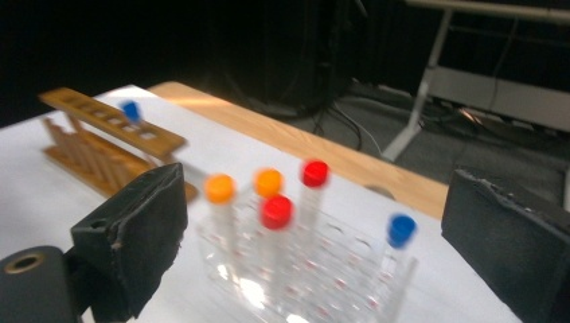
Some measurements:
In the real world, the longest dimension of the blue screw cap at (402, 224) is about 2.2 cm.
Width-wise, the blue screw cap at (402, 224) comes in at 1.3 cm.
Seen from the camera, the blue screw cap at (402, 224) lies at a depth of 18.4 cm.
